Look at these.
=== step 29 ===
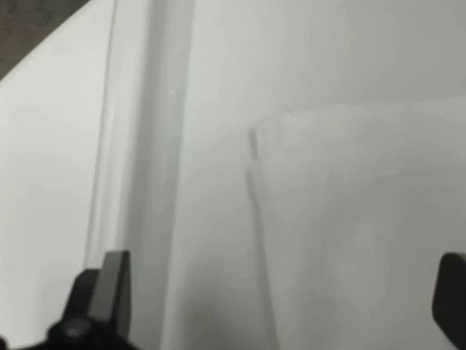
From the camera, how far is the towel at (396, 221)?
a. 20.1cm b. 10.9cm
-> a. 20.1cm
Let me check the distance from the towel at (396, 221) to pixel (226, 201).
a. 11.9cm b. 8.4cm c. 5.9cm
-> c. 5.9cm
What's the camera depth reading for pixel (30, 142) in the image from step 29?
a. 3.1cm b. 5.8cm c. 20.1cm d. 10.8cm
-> c. 20.1cm
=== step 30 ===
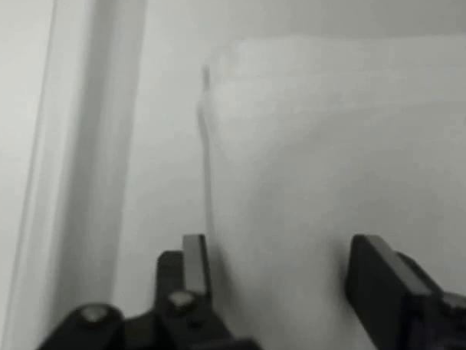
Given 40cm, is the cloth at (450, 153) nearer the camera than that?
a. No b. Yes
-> b. Yes
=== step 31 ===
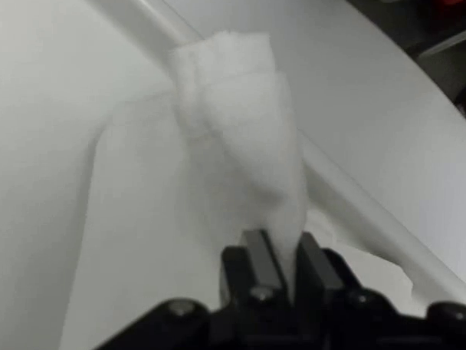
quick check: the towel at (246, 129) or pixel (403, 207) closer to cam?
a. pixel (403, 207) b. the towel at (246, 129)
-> b. the towel at (246, 129)
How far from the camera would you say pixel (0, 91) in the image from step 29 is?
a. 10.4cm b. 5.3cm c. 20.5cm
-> c. 20.5cm
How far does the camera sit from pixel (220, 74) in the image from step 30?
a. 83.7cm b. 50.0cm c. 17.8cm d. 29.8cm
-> c. 17.8cm
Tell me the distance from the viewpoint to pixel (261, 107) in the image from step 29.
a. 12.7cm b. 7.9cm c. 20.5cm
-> c. 20.5cm
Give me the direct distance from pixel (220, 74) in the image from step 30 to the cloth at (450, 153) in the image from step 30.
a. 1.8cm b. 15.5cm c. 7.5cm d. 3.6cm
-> c. 7.5cm
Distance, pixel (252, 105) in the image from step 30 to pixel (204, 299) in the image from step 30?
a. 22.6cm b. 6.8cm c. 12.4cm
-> b. 6.8cm
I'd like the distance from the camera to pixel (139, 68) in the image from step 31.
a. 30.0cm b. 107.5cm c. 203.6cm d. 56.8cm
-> a. 30.0cm
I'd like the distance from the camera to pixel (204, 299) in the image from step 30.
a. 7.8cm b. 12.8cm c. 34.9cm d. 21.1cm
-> b. 12.8cm
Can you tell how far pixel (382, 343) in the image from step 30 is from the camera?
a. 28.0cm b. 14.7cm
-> b. 14.7cm
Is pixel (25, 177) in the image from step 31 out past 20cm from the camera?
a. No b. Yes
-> b. Yes
